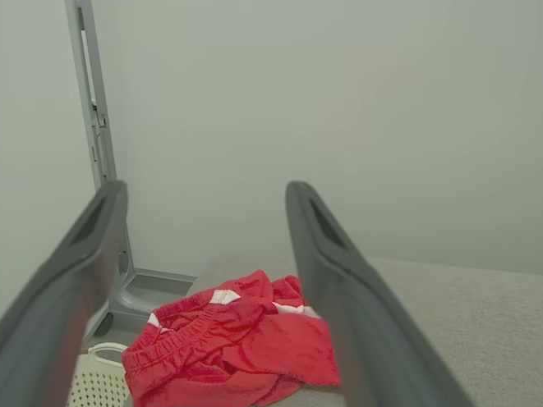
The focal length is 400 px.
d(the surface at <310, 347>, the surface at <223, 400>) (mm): 97
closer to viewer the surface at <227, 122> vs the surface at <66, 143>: surface at <66, 143>
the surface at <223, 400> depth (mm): 373
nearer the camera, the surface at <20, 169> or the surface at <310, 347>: surface at <310, 347>
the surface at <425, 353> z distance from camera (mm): 70
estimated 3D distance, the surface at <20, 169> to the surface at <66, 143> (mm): 133
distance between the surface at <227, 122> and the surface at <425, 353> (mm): 798
